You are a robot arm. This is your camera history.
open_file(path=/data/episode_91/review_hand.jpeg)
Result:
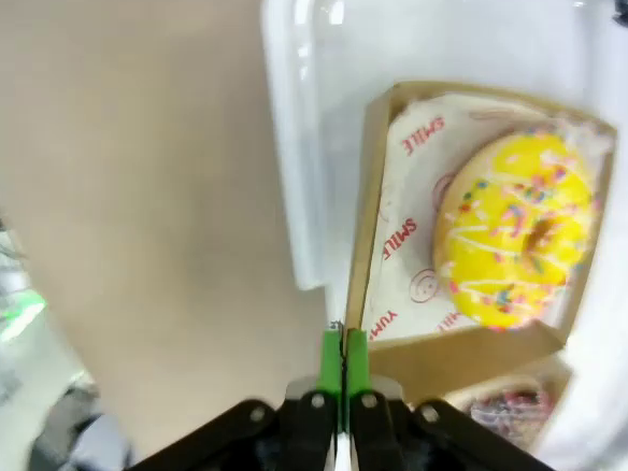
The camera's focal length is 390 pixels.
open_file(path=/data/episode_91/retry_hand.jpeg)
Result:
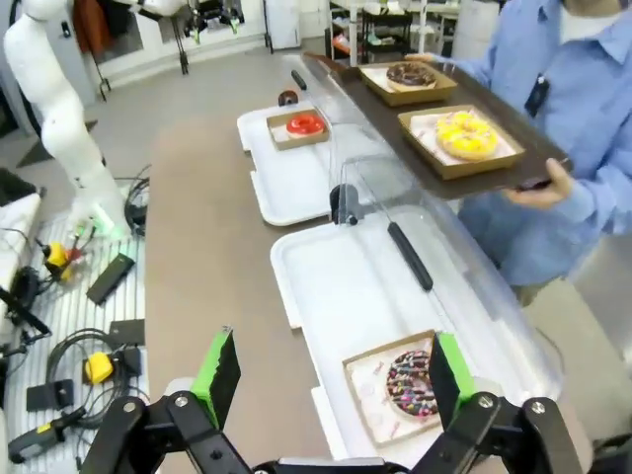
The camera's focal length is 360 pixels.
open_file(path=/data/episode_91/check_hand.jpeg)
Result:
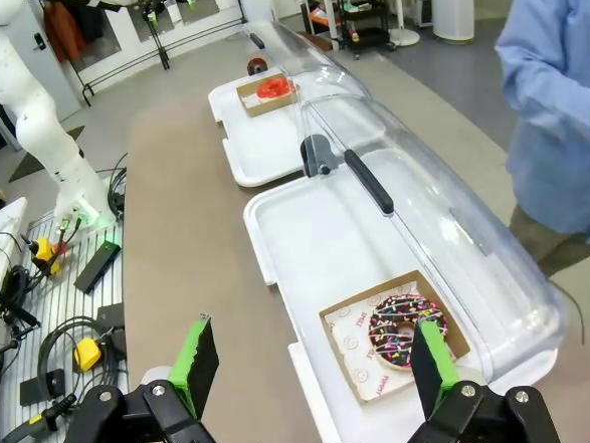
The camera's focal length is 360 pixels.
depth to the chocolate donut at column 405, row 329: 39.5 centimeters
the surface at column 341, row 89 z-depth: 51.8 centimeters
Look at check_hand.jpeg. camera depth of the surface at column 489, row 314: 24.2 centimeters
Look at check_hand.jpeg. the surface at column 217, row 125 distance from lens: 85.3 centimeters
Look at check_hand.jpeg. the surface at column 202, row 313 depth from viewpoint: 51.3 centimeters
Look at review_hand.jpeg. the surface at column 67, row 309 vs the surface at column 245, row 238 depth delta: 5.1 centimeters
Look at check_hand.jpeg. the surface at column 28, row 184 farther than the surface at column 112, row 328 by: 210.6 centimeters
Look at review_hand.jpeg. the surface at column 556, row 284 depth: 14.9 centimeters
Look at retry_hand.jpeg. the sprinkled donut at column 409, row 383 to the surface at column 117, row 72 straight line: 437.0 centimeters
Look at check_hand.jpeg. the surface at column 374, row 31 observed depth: 289.4 centimeters
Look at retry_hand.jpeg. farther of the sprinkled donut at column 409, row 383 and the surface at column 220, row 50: The surface at column 220, row 50
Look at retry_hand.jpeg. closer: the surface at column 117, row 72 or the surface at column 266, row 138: The surface at column 266, row 138
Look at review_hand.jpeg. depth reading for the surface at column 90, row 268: 26.5 centimeters
